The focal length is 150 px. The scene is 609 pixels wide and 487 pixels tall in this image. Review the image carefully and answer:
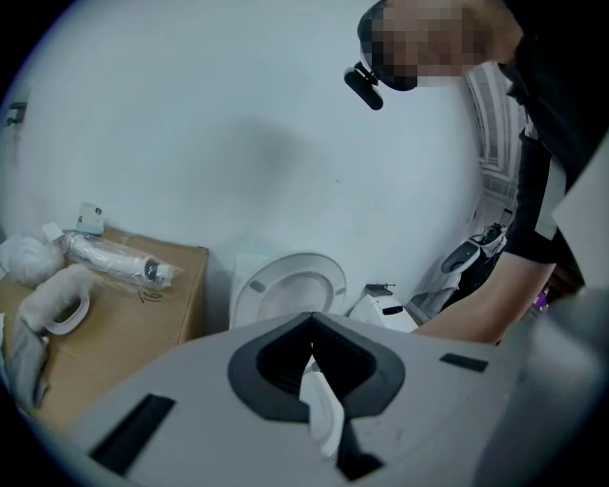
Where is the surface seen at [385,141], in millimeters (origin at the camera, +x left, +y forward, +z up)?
(-366, 530, 461)

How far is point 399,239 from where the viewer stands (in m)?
0.875

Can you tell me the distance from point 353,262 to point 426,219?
0.741m

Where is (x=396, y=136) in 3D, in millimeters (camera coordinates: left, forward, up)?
(-436, 533, 508)

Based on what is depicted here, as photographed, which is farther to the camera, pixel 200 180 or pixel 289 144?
pixel 289 144

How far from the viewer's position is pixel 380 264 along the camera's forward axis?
90.7 cm

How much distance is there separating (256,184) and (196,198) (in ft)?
0.651

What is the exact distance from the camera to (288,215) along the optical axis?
1.740ft

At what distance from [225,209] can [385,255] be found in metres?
0.929

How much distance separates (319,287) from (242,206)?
35.8cm

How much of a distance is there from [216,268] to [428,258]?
1827 millimetres

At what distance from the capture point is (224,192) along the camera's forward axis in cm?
41.6

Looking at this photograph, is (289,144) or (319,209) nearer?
(289,144)

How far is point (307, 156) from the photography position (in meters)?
0.458

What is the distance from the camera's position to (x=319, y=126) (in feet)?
1.381

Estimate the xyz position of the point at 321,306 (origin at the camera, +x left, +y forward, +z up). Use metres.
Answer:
(-0.057, 0.462, -0.210)

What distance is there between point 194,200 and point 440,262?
8.409 feet

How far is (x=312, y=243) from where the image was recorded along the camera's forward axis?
2.050ft

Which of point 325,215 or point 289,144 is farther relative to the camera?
point 325,215

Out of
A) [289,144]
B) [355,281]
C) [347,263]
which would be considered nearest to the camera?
[289,144]

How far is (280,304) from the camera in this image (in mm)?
390

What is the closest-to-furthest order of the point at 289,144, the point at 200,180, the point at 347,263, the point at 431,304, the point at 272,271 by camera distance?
1. the point at 272,271
2. the point at 200,180
3. the point at 289,144
4. the point at 347,263
5. the point at 431,304

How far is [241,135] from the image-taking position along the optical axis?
0.358 meters
